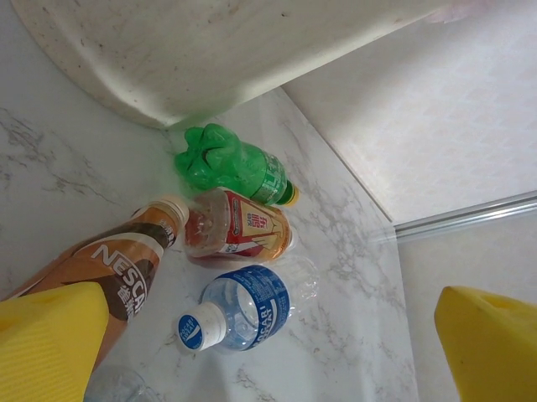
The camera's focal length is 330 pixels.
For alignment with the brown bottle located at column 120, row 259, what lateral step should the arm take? left 8.4 cm
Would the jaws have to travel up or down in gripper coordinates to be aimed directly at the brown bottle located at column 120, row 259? down
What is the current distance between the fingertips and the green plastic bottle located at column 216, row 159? 20.2 cm
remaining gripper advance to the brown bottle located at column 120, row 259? 7.2 cm
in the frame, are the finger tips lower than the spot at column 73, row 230 yes
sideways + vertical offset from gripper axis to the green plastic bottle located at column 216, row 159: left 4.8 cm; down 3.6 cm
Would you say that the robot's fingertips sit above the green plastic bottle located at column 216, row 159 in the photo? no
